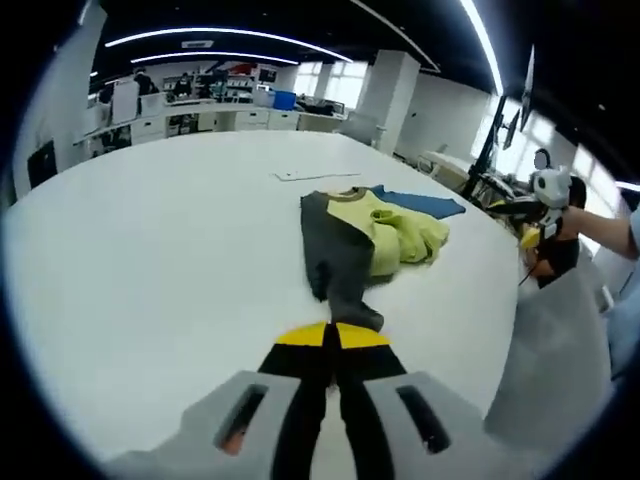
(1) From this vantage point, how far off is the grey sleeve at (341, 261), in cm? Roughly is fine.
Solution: Approximately 27 cm
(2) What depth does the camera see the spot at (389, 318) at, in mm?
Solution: Approximately 236 mm
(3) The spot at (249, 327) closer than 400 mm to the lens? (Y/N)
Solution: Y
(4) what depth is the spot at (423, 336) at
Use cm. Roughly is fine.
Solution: Approximately 22 cm
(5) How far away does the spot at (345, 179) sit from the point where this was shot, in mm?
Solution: Approximately 577 mm
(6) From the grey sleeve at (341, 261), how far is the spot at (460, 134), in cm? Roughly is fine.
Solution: Approximately 497 cm
